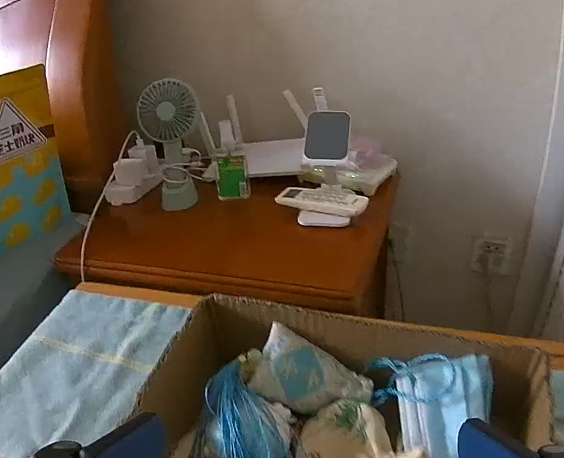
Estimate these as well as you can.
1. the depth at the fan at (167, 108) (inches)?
27.1 in
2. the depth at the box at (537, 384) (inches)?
8.7 in
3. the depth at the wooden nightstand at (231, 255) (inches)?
23.5 in
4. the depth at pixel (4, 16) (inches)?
31.4 in
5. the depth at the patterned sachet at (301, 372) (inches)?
10.7 in
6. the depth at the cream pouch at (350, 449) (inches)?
9.3 in
